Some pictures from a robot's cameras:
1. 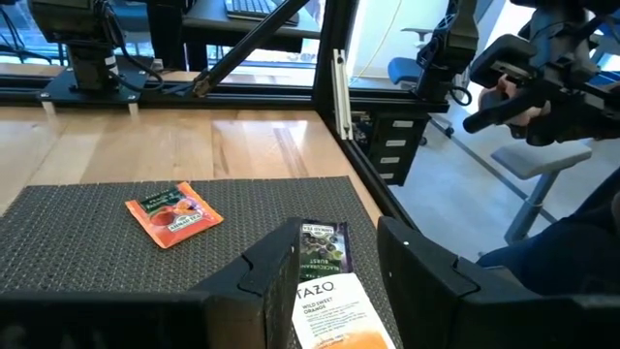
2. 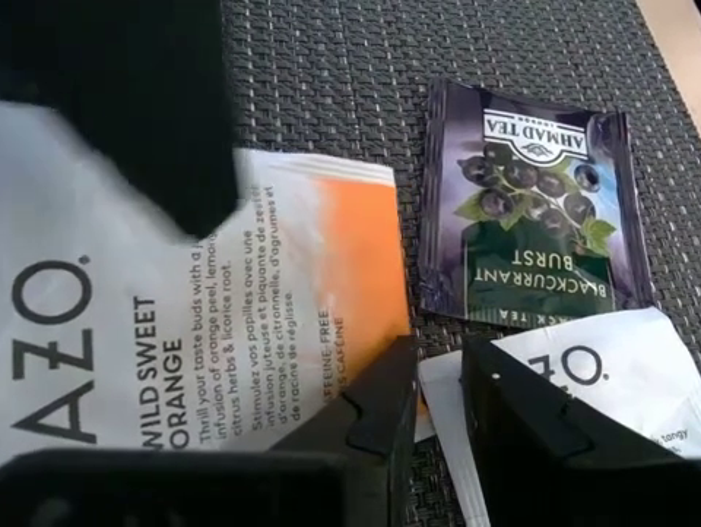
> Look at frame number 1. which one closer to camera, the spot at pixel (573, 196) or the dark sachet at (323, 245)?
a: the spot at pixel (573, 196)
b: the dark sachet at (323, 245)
b
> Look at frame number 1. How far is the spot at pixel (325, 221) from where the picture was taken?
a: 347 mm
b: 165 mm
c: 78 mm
a
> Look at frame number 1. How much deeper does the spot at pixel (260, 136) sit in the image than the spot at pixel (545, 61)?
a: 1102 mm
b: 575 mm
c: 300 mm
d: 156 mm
d
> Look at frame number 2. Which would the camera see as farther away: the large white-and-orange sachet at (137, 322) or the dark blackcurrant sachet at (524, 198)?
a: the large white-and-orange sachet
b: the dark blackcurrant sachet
b
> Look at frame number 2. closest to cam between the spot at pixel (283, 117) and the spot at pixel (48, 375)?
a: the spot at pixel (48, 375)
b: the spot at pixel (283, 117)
a
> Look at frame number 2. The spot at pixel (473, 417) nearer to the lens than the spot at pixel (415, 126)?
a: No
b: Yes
b
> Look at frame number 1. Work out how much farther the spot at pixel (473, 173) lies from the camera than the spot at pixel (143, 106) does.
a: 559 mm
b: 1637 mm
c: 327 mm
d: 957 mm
b
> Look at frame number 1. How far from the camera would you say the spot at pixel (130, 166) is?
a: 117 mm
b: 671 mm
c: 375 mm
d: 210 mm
c
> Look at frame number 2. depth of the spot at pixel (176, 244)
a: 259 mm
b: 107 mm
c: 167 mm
b
